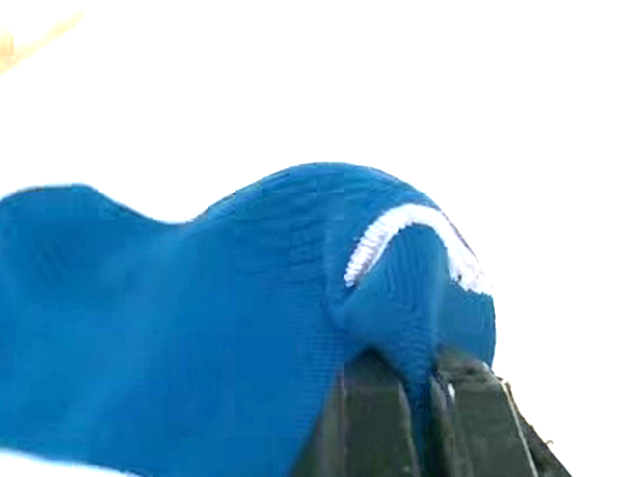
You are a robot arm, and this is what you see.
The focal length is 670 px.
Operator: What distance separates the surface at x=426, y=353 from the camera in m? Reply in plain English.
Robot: It's 0.082 m away.
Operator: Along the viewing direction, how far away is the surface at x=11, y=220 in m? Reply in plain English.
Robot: Somewhere near 0.208 m.
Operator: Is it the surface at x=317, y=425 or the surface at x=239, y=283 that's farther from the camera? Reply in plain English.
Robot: Looks like the surface at x=239, y=283.
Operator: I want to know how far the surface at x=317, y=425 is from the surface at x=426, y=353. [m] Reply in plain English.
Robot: Close to 0.018 m.
